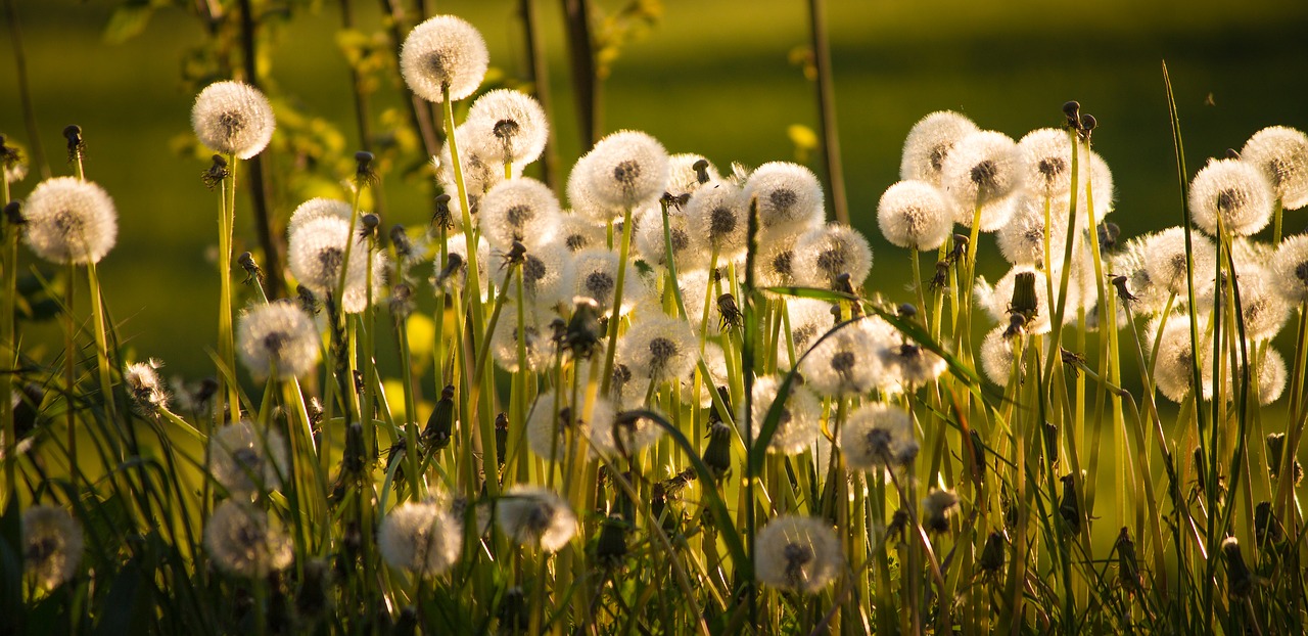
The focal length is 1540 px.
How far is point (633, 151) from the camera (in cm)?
68.7
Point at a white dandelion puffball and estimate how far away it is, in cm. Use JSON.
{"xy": [982, 178], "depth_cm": 71.1}
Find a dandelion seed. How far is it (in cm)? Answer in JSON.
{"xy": [69, 221], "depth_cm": 65.6}
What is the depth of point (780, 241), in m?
0.721
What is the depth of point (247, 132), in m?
0.719
